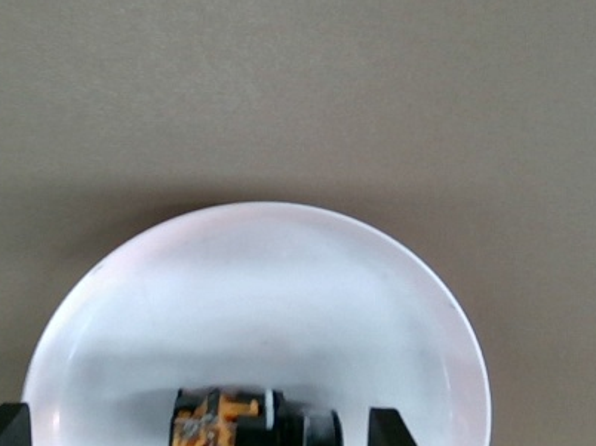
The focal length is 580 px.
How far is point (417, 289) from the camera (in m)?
0.228
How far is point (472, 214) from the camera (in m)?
0.239
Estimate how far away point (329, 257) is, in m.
0.232
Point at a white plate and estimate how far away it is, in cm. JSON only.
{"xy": [295, 300], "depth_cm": 23.7}
